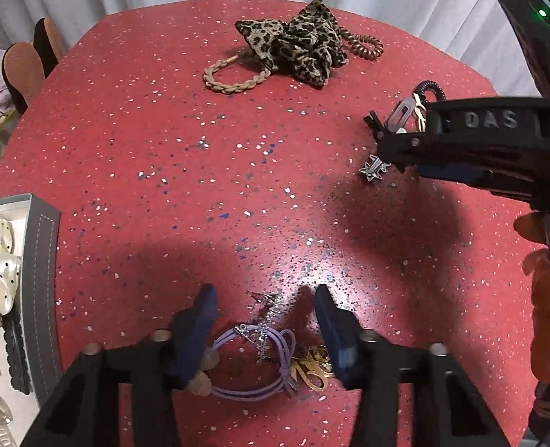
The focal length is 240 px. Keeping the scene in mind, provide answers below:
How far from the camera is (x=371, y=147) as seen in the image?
170 millimetres

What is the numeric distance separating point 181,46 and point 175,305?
246 mm

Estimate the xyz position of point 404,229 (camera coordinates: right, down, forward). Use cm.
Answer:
(9.1, 0.4, 15.3)

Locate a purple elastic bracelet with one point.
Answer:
(258, 367)

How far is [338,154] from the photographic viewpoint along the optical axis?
0.539 ft

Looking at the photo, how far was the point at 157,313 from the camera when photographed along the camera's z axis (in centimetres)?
12.1

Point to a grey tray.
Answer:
(41, 273)

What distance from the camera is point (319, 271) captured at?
0.454ft

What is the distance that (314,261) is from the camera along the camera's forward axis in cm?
14.0

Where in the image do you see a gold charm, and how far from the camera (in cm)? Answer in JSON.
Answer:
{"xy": [311, 364], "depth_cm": 12.0}

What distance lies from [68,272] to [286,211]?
0.156 metres

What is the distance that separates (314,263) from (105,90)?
0.798 feet

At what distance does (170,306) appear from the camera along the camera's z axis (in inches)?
4.85

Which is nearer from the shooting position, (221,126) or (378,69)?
(221,126)

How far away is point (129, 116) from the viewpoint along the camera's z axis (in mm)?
158

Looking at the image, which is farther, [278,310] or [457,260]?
[457,260]

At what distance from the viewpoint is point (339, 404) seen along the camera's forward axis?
4.52 inches

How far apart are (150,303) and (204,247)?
0.155ft

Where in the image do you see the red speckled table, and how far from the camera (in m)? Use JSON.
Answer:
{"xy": [144, 147], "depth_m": 0.150}

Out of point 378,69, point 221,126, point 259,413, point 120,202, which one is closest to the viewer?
point 259,413

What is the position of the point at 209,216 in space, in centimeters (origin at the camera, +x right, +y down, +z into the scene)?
(-3.9, -0.4, 14.1)
